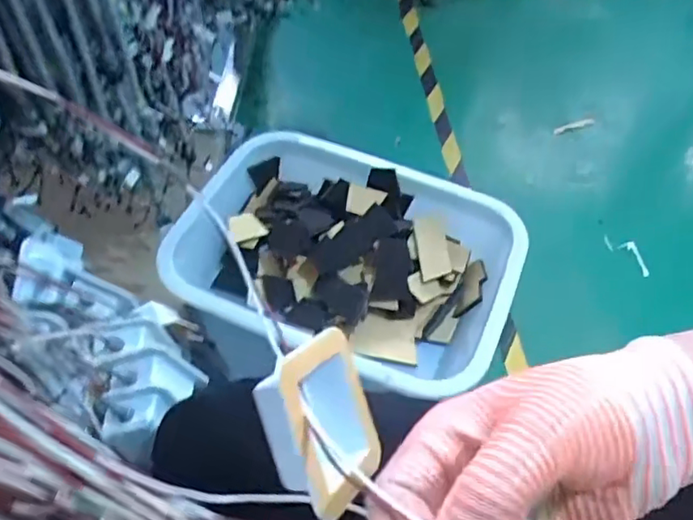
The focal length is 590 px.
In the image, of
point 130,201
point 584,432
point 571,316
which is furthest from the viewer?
point 571,316

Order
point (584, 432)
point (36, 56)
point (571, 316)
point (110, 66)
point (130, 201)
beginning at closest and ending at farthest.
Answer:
point (584, 432) → point (36, 56) → point (110, 66) → point (130, 201) → point (571, 316)

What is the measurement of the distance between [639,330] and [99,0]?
1975 millimetres

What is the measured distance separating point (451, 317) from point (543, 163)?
108.4 centimetres

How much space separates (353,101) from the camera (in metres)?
1.491

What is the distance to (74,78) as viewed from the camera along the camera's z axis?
0.599 metres

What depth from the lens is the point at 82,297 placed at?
0.484 m

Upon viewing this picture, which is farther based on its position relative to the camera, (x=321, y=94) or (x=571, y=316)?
(x=571, y=316)

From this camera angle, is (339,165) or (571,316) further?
(571,316)

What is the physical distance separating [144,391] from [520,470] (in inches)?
13.20

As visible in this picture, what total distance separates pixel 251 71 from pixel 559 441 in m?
1.194

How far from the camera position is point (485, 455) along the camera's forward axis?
0.195 m

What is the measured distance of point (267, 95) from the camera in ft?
4.424

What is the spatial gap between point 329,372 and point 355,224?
331mm

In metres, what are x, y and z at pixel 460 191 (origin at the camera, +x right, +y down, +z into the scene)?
(0.118, -0.071, 0.613)

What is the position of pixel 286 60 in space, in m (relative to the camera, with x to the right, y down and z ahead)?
(-0.129, -0.428, 1.267)

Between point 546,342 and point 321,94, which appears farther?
point 546,342

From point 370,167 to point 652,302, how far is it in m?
1.621

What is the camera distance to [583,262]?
1.789 m

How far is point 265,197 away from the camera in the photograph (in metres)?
0.648

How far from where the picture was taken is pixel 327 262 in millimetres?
621

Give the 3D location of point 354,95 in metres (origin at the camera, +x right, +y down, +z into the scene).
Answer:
(0.019, -0.409, 1.474)

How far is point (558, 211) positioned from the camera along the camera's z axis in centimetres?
168.7
